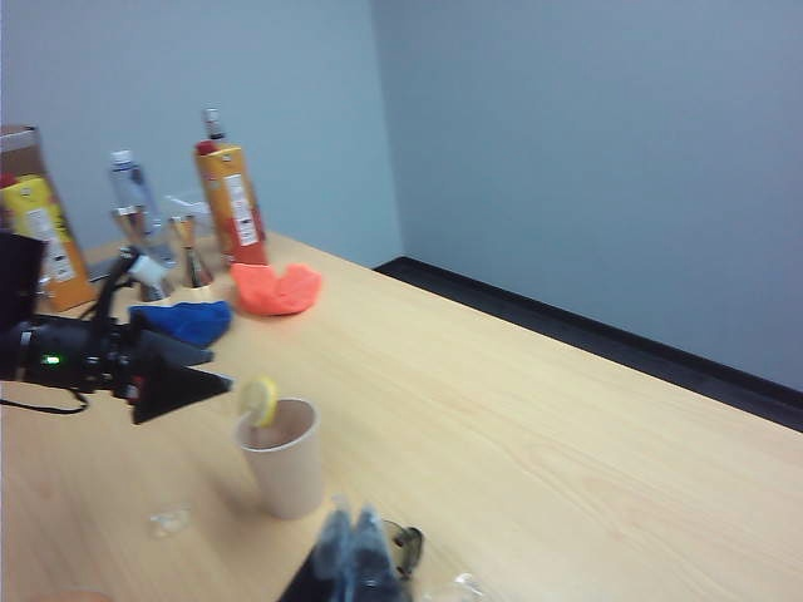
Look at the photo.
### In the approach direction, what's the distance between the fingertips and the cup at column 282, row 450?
11.2 in

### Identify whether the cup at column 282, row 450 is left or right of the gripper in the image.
left

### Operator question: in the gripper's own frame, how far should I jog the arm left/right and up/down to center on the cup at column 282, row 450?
left by 4.1 in, then down by 11.2 in

